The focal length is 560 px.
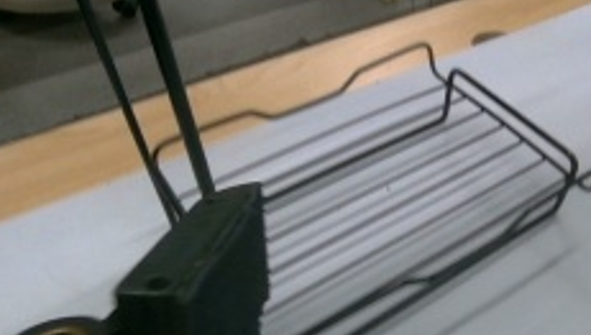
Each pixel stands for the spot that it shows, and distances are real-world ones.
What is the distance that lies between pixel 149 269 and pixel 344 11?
1754 mm

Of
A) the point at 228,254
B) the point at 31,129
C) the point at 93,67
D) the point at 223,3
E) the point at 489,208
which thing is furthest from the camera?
the point at 223,3

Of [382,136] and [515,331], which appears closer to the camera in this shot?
[515,331]

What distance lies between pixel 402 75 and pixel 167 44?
0.321 meters

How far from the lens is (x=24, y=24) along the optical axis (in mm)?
1750

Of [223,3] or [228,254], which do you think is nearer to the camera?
[228,254]

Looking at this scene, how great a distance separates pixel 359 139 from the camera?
14.98 inches

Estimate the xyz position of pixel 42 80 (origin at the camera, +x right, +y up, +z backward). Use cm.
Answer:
(-63.2, 21.9, -154.4)

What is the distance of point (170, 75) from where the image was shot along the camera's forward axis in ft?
0.457

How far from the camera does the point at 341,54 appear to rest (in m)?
0.490

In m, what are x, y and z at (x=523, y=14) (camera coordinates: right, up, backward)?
(0.226, 0.154, -0.529)

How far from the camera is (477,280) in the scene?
0.952 feet

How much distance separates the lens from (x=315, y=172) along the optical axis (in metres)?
0.360

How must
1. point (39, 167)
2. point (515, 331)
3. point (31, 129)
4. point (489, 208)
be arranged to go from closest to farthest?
point (515, 331)
point (489, 208)
point (39, 167)
point (31, 129)

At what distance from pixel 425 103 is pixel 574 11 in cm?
21.5

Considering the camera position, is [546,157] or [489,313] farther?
[546,157]

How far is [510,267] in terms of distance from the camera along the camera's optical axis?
29.4cm

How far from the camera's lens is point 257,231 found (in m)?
0.094

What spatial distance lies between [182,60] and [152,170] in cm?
135.0

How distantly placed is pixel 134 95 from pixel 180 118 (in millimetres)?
1388

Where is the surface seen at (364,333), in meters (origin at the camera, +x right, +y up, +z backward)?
(0.035, -0.083, -0.274)

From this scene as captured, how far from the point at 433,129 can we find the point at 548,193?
0.092 metres

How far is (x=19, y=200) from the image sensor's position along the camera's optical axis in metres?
0.386
